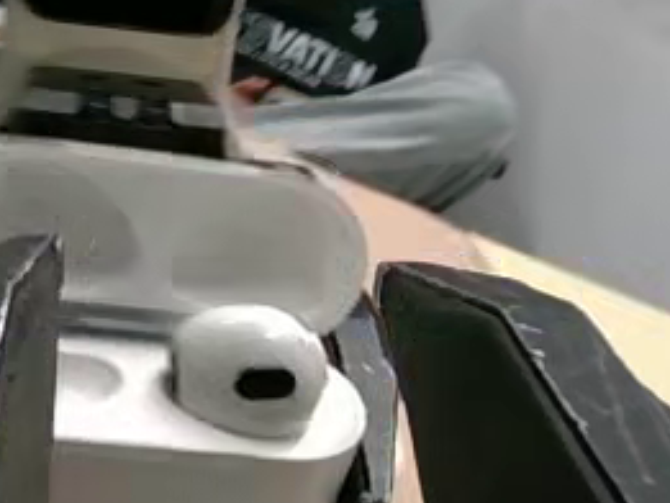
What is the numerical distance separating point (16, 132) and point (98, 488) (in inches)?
3.09

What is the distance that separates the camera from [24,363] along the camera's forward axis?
0.233 ft

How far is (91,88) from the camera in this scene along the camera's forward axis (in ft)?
0.571

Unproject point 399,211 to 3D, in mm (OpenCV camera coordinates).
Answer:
(43, -28, 729)

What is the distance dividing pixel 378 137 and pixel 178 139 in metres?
0.817

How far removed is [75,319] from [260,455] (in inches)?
1.09

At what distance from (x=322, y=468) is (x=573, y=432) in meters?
0.048

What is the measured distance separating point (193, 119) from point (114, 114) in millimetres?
14

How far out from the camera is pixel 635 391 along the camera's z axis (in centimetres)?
7.3

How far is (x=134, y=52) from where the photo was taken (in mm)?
174

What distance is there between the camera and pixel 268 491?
113mm

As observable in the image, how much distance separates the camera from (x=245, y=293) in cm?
12.2

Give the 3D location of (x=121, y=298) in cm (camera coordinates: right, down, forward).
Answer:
(-2.5, 0.6, 11.9)

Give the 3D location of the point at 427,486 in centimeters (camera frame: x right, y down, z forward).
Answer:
(0.8, 2.1, 9.4)

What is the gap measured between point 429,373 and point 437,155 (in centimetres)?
91.9

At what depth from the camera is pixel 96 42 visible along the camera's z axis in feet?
0.562

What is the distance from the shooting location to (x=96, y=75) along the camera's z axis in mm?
174

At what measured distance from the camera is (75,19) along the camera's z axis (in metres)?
0.168
